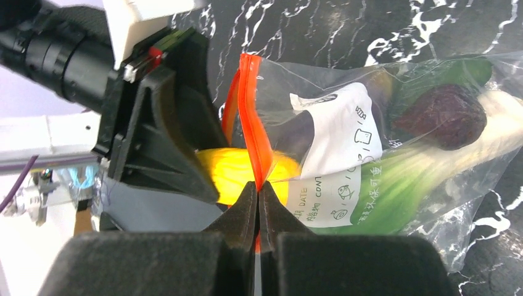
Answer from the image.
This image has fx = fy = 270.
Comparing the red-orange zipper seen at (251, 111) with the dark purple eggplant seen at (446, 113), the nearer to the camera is the red-orange zipper.
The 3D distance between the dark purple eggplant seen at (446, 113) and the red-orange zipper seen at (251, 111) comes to 9 inches.
